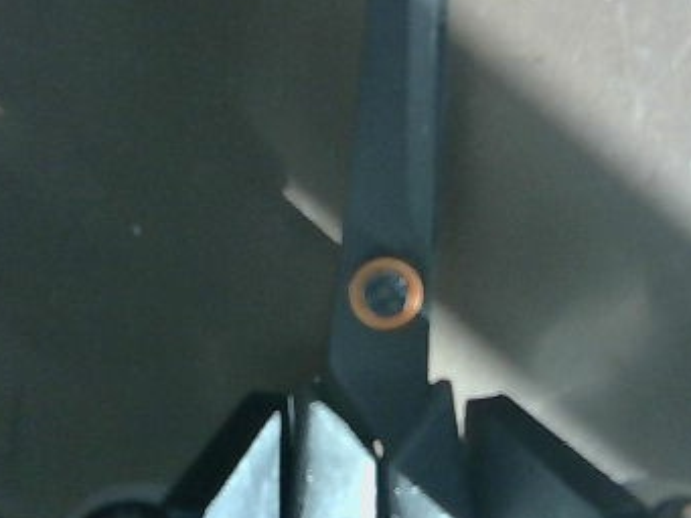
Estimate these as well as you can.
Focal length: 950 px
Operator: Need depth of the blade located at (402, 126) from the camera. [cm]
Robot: 13.9 centimeters.
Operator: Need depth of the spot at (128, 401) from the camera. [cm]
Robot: 15.3 centimeters.
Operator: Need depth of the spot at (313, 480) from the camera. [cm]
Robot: 13.5 centimeters.
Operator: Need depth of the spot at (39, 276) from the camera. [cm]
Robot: 14.9 centimeters.
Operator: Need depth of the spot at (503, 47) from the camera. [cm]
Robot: 14.0 centimeters.
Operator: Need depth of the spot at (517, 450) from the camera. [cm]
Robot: 12.7 centimeters.
